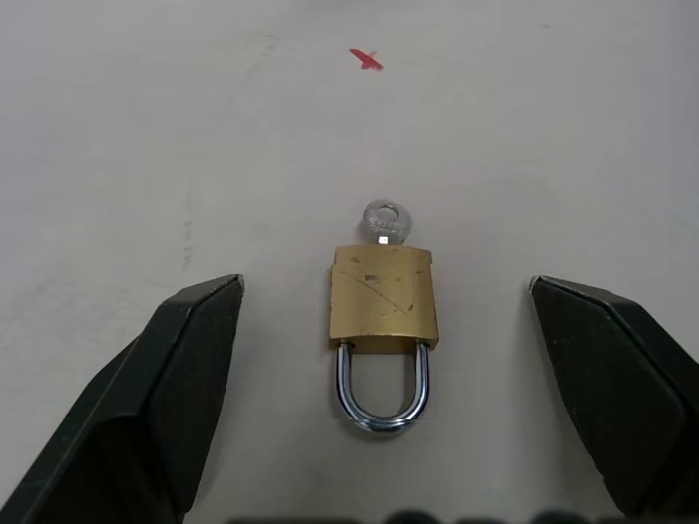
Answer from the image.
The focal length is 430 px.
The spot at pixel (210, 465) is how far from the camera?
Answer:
Around 8.3 centimeters.
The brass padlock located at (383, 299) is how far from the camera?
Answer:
Around 9.4 centimeters.
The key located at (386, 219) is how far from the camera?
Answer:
Around 11.1 centimeters.
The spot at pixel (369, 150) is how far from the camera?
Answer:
Around 12.9 centimeters.
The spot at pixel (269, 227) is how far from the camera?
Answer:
Around 11.4 centimeters.
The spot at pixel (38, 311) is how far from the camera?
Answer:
Around 10.0 centimeters.
